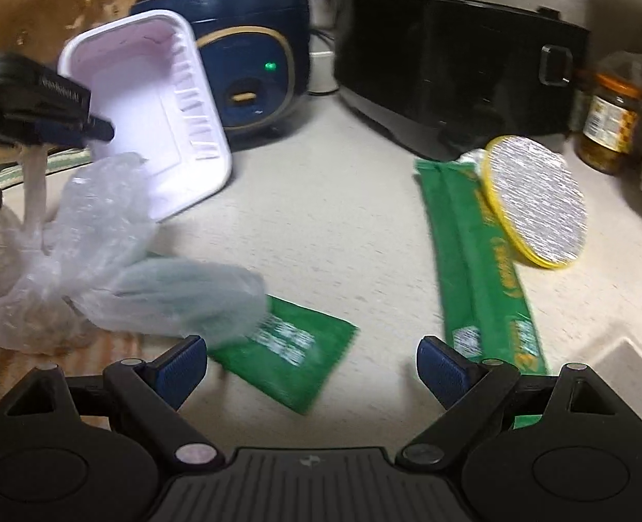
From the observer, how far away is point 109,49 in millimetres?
250

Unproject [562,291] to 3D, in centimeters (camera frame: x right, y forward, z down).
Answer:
(17.5, 23.9, 2.3)

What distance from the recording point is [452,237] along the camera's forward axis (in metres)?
0.254

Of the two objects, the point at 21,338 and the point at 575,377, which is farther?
the point at 21,338

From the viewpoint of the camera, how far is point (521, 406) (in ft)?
0.264

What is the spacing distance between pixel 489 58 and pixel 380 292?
23.3 cm

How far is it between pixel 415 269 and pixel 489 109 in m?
0.179

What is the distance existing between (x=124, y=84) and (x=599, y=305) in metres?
0.425

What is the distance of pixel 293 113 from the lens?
506 mm

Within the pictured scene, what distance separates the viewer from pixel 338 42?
446 mm

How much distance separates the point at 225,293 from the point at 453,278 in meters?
0.136

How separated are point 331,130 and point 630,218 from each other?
36.6 cm

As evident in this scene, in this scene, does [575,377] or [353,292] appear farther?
[353,292]

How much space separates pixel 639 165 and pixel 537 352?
0.394m

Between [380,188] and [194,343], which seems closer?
[194,343]

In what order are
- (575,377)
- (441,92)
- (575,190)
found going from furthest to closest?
(441,92) > (575,190) > (575,377)

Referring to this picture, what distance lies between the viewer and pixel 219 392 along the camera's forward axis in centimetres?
19.5

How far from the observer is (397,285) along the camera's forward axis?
254 mm

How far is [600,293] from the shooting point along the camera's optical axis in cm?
23.4

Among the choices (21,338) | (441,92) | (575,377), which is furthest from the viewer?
(441,92)

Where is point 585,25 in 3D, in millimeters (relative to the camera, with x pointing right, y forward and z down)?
(381, 371, -327)

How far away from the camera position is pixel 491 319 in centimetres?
19.3

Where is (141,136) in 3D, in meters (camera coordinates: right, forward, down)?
(-0.162, 0.307, -0.111)
